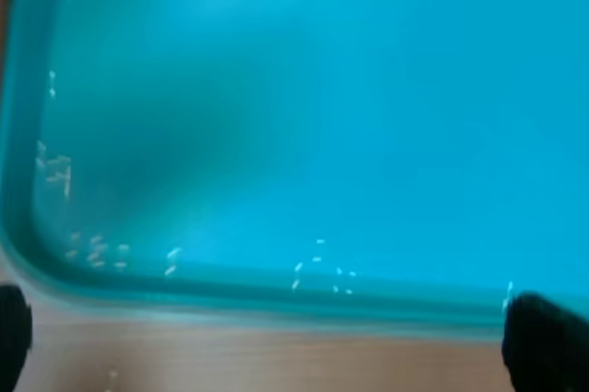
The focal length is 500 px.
the rectangular teal plastic tray at pixel 382,94 distance from fingertips: 18 cm
